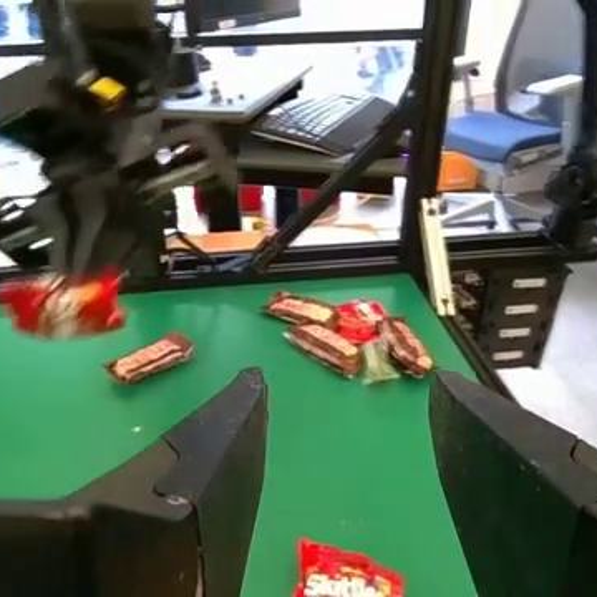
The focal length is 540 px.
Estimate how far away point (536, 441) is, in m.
0.072
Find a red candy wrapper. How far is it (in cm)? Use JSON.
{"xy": [340, 572], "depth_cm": 36.3}
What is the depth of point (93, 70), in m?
0.312
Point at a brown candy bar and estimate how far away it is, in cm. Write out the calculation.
Pixel: (165, 354)
Edges: (114, 377), (189, 341)
Span in pixels = √((189 − 114)² + (377 − 341)²) = 83 px
Real span ≈ 8.6 cm
Depth = focal length × real span ÷ span in pixels = 540 × 8.6 ÷ 83 = 56.0 cm
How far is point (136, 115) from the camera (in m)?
0.354
